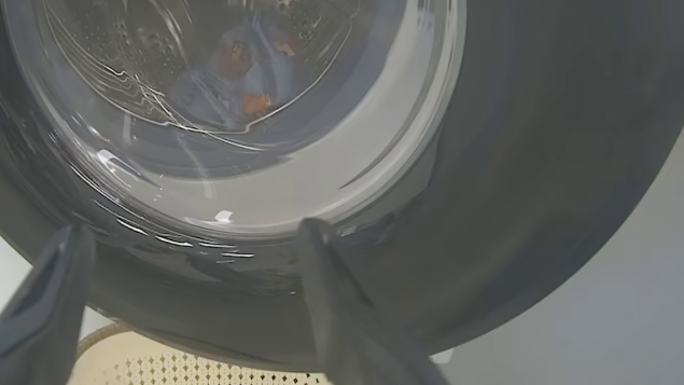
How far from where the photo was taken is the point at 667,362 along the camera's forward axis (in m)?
0.766

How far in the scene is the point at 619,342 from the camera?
788 mm

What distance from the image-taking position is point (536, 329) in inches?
30.79

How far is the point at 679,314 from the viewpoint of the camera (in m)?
0.851

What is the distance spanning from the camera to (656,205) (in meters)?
1.097

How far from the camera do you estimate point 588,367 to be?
739mm

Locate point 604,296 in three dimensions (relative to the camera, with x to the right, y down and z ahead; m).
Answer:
(0.362, 0.143, 0.863)

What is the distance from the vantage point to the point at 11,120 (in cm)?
33.4

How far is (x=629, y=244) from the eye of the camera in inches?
38.79

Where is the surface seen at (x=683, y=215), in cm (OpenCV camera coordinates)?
(58.9, 3.5, 108.5)

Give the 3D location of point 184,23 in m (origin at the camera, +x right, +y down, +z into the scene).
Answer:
(-0.122, -0.135, 0.396)

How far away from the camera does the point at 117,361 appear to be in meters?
0.512
